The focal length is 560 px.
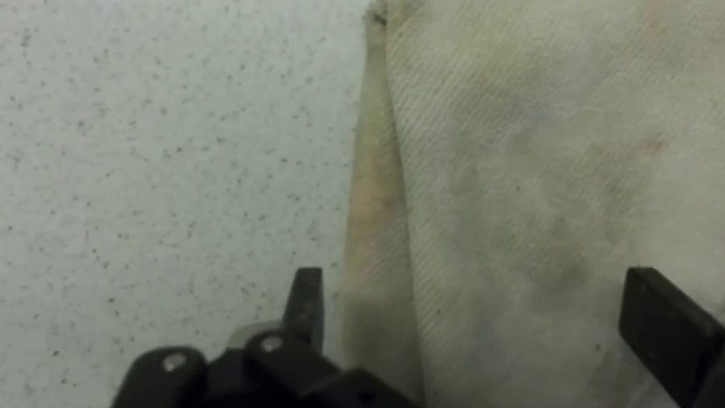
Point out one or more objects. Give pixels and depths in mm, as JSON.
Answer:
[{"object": "towel", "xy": [519, 128], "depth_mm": 186}]

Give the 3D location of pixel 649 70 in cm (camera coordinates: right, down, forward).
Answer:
(9.2, -4.3, 18.2)

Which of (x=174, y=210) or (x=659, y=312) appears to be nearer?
(x=659, y=312)

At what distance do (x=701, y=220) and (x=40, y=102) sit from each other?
0.750ft

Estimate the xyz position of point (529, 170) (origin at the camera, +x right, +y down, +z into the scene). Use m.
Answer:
(0.056, -0.011, 0.187)

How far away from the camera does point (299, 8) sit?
18.9 centimetres

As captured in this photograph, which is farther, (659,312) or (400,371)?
(400,371)

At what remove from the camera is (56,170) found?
0.20 meters

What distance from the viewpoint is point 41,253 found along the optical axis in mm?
205

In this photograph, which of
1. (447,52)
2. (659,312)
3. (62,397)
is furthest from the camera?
(62,397)

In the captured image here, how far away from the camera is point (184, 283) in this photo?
8.04 inches

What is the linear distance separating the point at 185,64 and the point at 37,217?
0.08 metres

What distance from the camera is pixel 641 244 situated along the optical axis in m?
0.19

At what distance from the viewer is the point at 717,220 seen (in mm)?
184

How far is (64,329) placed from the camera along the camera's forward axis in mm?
209

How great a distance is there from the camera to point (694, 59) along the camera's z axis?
0.18 m

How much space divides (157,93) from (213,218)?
0.05 meters

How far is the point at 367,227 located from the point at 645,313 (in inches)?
3.55
